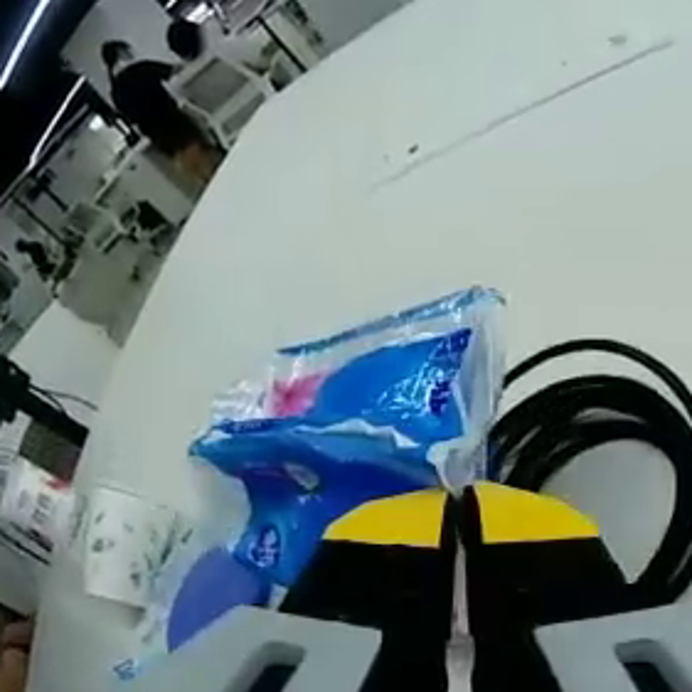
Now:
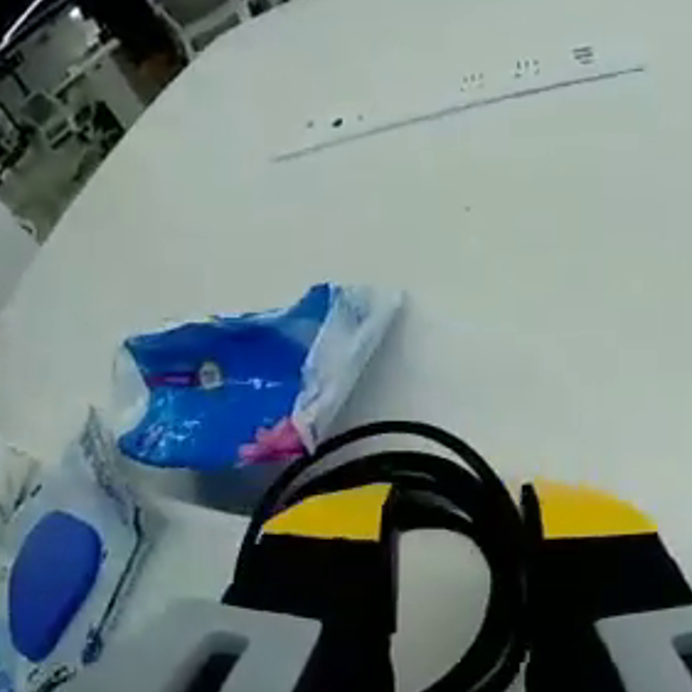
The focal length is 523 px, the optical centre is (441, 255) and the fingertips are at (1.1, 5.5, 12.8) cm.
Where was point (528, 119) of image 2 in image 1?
[580, 108]
